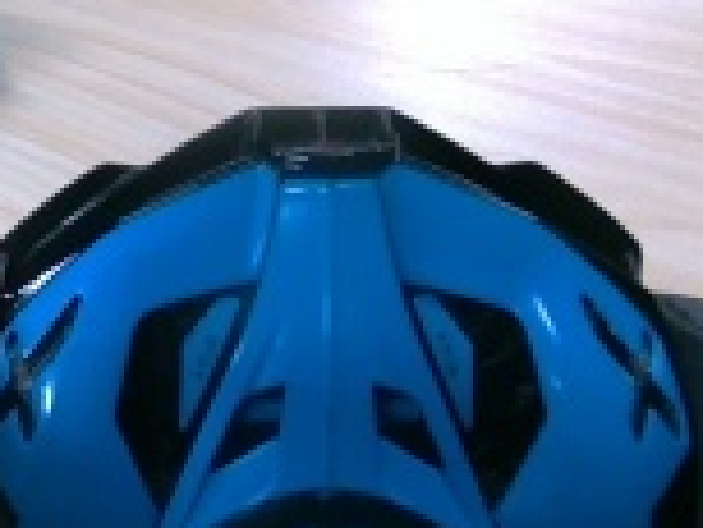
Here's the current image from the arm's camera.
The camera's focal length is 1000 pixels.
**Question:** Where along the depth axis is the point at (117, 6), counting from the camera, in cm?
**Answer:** 37.2cm

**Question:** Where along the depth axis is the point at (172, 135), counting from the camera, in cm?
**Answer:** 31.2cm

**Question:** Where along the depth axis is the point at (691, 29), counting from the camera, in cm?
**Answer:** 31.7cm

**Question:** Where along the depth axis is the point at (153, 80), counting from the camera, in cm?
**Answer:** 33.4cm

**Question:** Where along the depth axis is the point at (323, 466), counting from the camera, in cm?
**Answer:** 7.1cm

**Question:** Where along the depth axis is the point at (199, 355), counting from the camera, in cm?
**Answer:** 7.3cm

